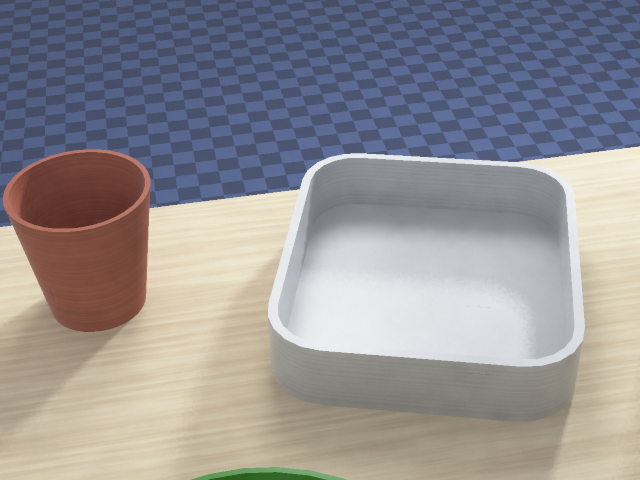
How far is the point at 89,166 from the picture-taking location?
640 millimetres

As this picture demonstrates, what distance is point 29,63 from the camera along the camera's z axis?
93.49 inches

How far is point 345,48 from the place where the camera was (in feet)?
7.860

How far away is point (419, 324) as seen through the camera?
0.627 meters

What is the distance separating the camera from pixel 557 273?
66.1 centimetres

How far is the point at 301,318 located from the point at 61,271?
0.140m

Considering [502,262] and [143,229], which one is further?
[502,262]

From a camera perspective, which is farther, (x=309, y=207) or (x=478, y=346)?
(x=309, y=207)

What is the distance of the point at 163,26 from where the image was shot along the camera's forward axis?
250.5cm

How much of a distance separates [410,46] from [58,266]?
1.887 m

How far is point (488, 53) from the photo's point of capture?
2361 millimetres

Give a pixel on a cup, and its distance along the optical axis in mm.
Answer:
(87, 258), 589 mm

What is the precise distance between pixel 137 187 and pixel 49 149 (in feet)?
5.004

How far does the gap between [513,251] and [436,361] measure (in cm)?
15.3

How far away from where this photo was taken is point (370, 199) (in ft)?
2.363

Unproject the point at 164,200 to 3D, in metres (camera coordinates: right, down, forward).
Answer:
(-0.279, -0.071, 1.943)

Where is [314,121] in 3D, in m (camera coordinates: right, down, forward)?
(-0.011, -0.236, 2.150)

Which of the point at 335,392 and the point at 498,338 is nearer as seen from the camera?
the point at 335,392
